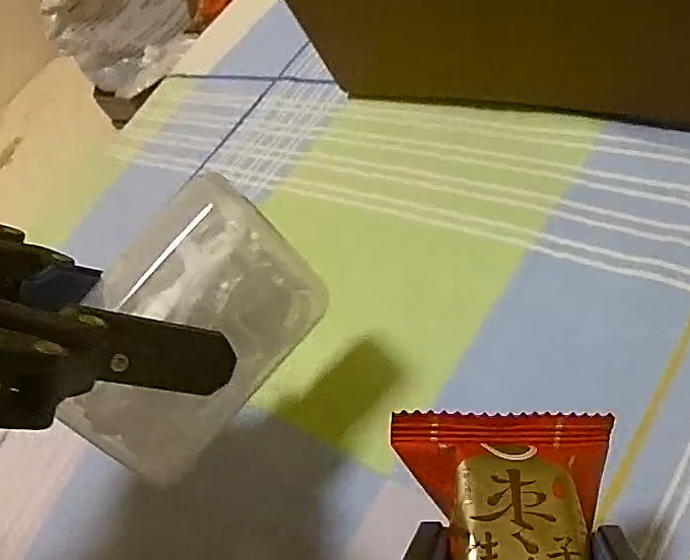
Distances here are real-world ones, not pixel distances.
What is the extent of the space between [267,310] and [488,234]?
4.13 inches

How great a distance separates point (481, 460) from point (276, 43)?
0.40 meters

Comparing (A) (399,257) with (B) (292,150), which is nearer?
(A) (399,257)

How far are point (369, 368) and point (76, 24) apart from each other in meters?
1.08

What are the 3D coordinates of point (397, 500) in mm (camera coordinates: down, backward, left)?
(70, -236, -16)

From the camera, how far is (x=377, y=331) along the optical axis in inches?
11.20

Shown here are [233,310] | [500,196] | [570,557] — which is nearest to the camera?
[570,557]

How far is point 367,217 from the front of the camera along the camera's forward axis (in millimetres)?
328

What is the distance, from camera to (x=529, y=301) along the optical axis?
0.26 metres

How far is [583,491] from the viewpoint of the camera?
133 millimetres

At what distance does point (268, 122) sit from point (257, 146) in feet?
0.06

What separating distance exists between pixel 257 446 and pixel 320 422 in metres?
0.03

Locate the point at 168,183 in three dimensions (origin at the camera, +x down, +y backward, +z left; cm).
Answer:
(-5.7, -43.4, 10.4)

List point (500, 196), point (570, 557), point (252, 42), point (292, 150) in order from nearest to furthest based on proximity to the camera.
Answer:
point (570, 557), point (500, 196), point (292, 150), point (252, 42)

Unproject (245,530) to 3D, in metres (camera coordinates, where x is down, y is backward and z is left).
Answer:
(0.087, -0.259, 0.038)

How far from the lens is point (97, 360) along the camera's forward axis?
18.1 centimetres

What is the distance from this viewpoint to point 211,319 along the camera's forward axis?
8.57 inches

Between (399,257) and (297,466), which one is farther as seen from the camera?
(399,257)

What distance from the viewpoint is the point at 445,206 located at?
0.31 metres

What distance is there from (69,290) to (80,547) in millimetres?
127

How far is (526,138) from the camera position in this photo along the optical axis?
1.027 ft

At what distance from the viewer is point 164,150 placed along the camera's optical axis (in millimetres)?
460

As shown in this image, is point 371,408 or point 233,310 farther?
point 371,408
